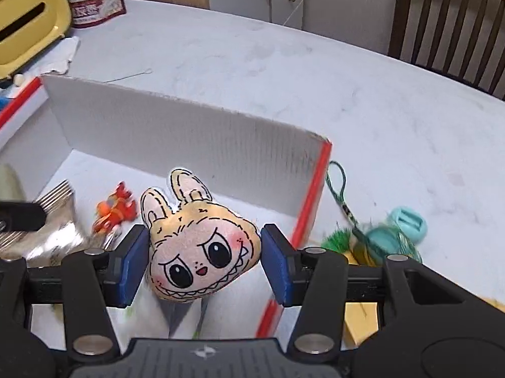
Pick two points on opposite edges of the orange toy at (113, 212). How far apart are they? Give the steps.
Real size ≈ 3.0 cm
Edges: (101, 200), (123, 223)
Apparent size = √((123 − 101)² + (223 − 200)²) = 32 px
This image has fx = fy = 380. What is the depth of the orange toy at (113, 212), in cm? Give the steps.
Distance from the camera = focal length × real size / apparent size = 380 × 3.0 / 32 = 35.6 cm
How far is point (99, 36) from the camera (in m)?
0.59
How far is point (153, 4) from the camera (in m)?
0.65
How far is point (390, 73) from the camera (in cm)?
45.6
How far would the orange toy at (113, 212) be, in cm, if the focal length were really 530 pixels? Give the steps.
Distance from the camera = focal length × real size / apparent size = 530 × 3.0 / 32 = 49.7 cm
